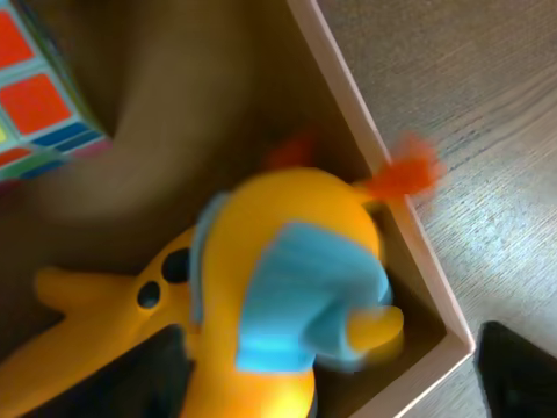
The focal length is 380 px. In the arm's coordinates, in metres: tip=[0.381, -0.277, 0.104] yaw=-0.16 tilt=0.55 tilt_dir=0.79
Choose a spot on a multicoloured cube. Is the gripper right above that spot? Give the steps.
Multicoloured cube: at (31, 129)
Spot straight below the gripper: (263, 269)
Offset right in the picture: about -0.081 m
Offset up in the picture: about 0.058 m
Picture right, in the arm's axes = (cos(yaw), sin(yaw)) = (cos(-0.16), sin(-0.16)) = (0.987, -0.159)
Picture up, in the arm's axes = (-sin(yaw), cos(yaw)) = (0.159, 0.987)
Move = offset right * picture right + offset up * picture up = -0.081 * (0.987, -0.159) + 0.058 * (0.159, 0.987) = (-0.071, 0.070) m
New position = tip + move = (0.381, -0.277) + (-0.071, 0.070) = (0.310, -0.207) m
Length of the move = sqrt((-0.071)^2 + 0.070^2) = 0.100 m
Lined up (within 0.02 m)? 0.100 >= 0.02, so no
